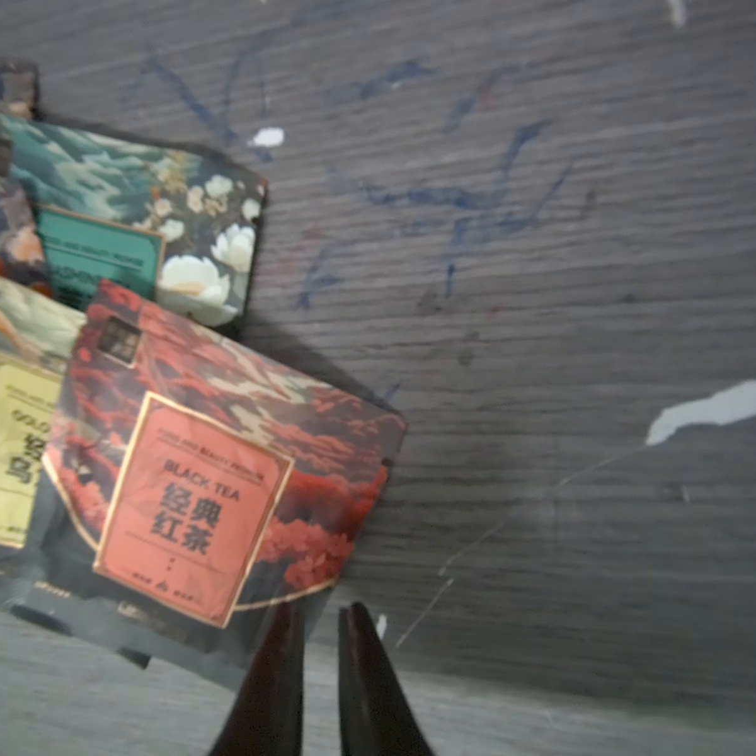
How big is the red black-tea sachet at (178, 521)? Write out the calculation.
Actual size ≈ 7.5 cm
Edges: (119, 650), (256, 353)
Size in the image = √((256 - 119)² + (650 - 353)²) = 327 px
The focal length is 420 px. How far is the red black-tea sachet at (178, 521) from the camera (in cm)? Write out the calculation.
Distance from the camera = focal length · actual size / size in the image = 420 · 7.5 / 327 = 9.6 cm
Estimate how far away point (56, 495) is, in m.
0.097
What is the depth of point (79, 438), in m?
0.094
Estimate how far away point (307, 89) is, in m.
0.091
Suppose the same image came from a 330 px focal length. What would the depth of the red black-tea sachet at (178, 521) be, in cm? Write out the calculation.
Distance from the camera = focal length · actual size / size in the image = 330 · 7.5 / 327 = 7.6 cm
